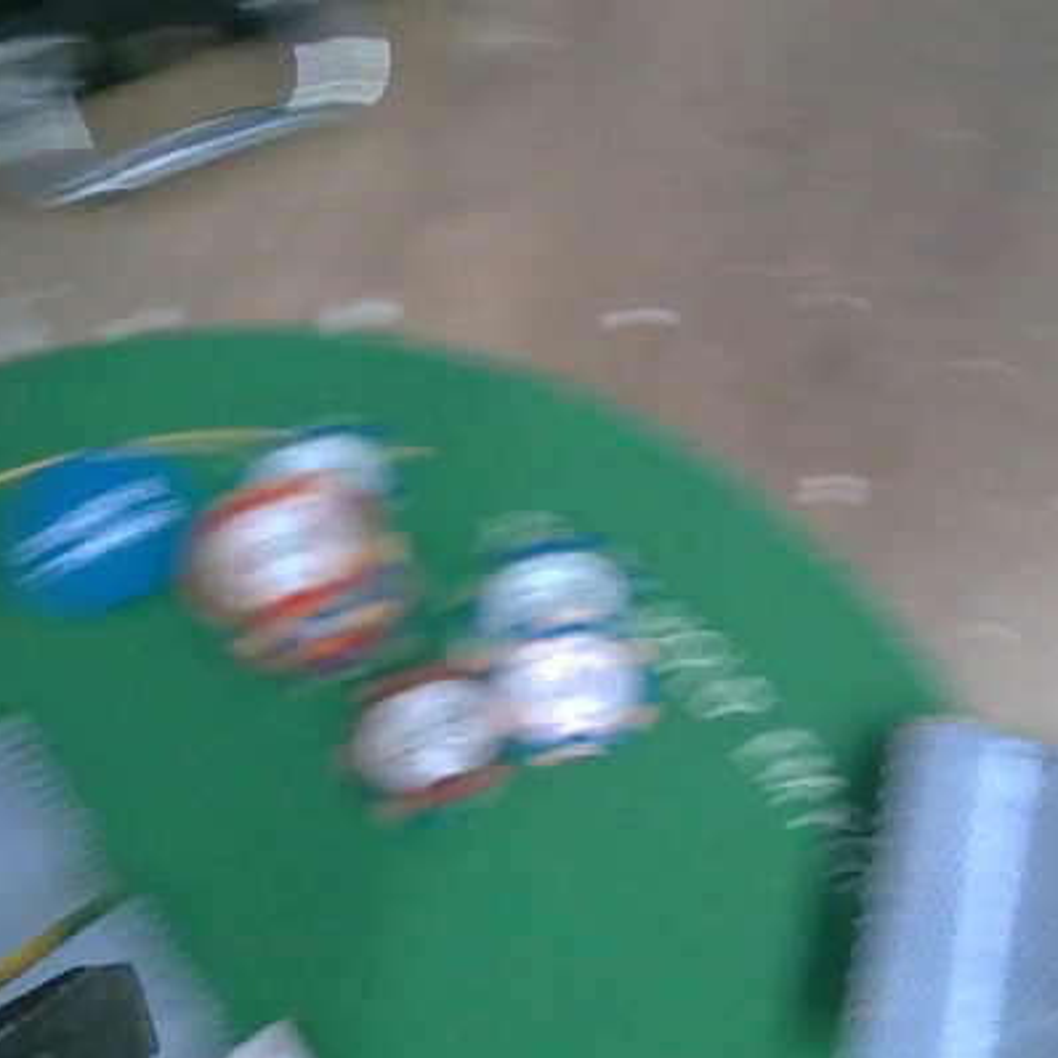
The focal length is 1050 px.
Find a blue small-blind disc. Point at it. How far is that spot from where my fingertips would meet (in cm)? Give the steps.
Where the fingertips would meet: pixel (634, 1026), depth ≈ 9.5 cm
Blue small-blind disc: pixel (94, 525), depth ≈ 29.3 cm
Ahead = object depth - fingertip depth = 29.3 - 9.5 = 19.8 cm
Right of the fingertips ≈ -15.2 cm
Down from the fingertips ≈ -6.9 cm
Distance = sqrt(ahead^2 + right^2 + down^2) = sqrt(19.8^2 + (-15.2)^2 + (-6.9)^2) = 25.9 cm
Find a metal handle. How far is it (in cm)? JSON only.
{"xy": [6, 94], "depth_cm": 30.6}
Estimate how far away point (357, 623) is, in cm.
27.6
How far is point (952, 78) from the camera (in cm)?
32.8
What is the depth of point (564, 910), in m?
0.277
